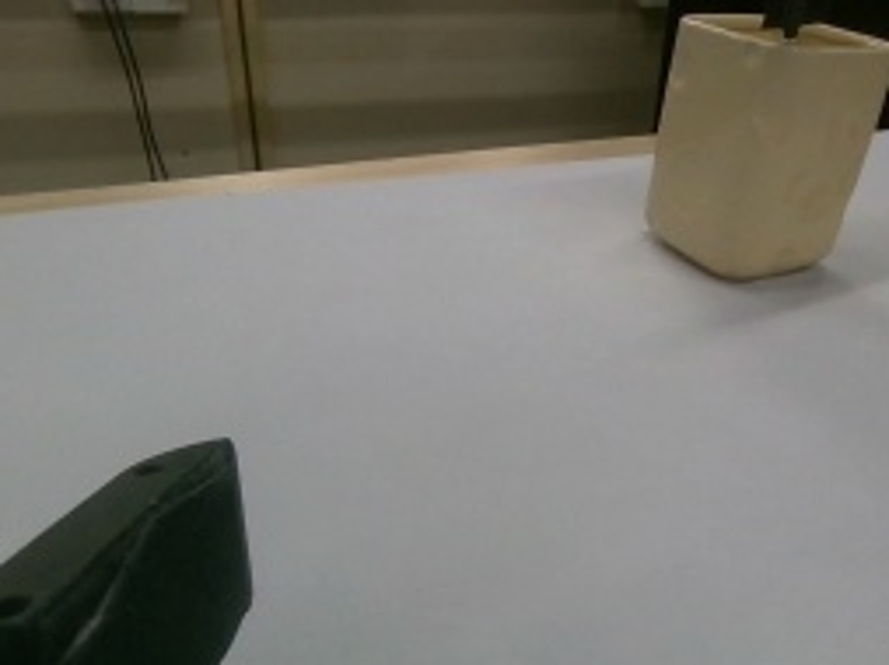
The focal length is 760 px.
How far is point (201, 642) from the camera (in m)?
0.082
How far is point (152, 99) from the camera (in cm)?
129.4
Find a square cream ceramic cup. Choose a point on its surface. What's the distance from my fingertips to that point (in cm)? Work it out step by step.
Where the fingertips would meet: at (585, 464), depth ~ 11.2 cm
Square cream ceramic cup: at (775, 99), depth ~ 32.1 cm
Ahead = object depth - fingertip depth = 32.1 - 11.2 = 20.9 cm
Right of the fingertips ~ 10.1 cm
Down from the fingertips ~ -14.3 cm
Total distance = sqrt(ahead**2 + right**2 + down**2) = sqrt(20.9**2 + 10.1**2 + (-14.3)**2) = 27.3 cm
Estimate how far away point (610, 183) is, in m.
0.483
